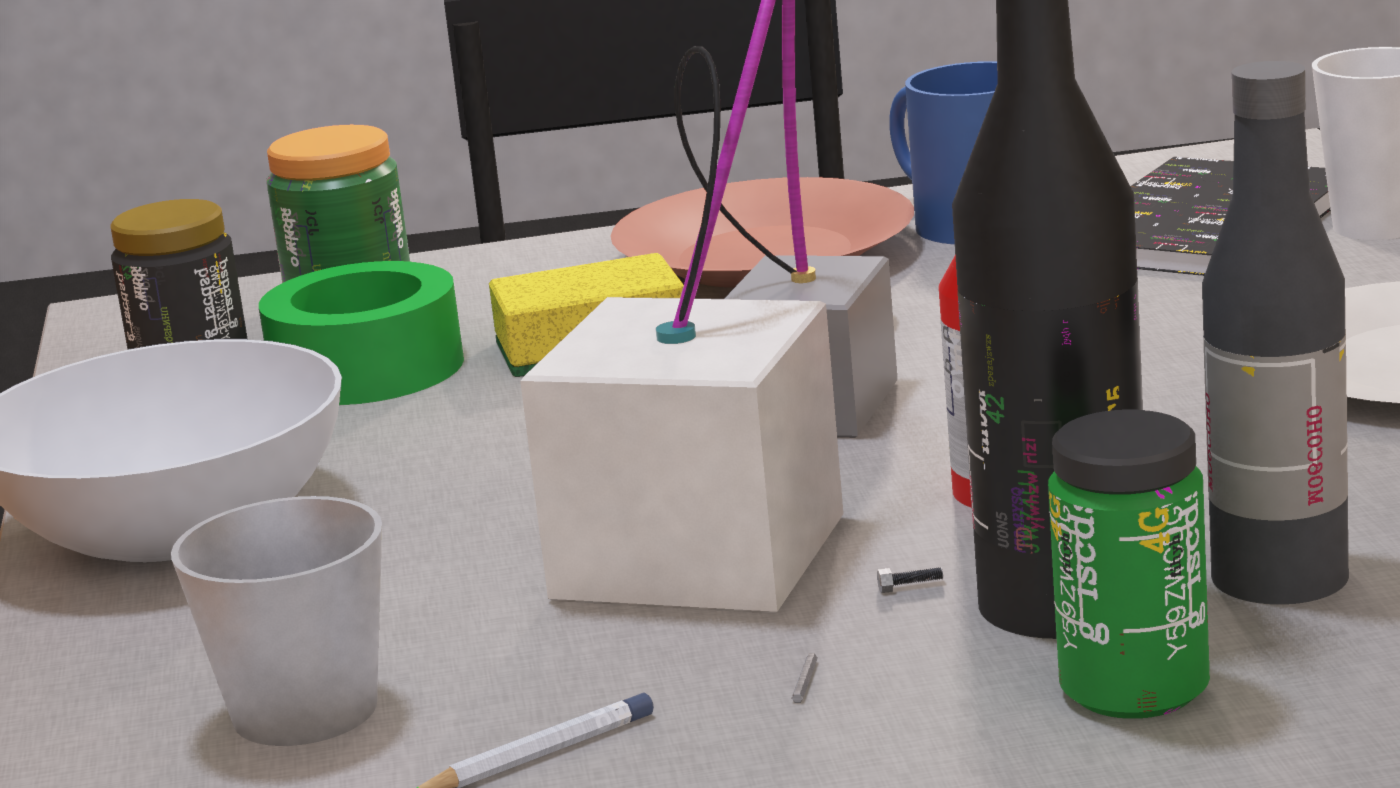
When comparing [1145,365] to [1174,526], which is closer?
[1174,526]

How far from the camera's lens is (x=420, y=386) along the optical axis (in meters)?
1.54

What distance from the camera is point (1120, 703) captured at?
1089mm

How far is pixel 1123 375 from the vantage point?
44.87 inches

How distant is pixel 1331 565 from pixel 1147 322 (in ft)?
1.22

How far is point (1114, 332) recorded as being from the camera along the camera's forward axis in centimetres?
113.0

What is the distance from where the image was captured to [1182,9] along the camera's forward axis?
5051 mm

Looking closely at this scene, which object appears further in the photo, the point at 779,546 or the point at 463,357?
the point at 463,357

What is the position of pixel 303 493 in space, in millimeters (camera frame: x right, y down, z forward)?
(-206, 52, 1412)

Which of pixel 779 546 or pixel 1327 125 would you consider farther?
pixel 1327 125

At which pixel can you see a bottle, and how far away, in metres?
[1275,362], 1.142 metres

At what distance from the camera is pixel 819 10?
115.39 inches

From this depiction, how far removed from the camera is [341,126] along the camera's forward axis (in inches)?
66.30

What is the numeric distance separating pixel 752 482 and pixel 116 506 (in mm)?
311

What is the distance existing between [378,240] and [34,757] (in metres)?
0.56

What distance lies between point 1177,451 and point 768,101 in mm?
1947

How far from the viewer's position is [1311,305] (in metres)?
1.14

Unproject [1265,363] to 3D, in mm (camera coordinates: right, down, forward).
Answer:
(238, -13, 1143)
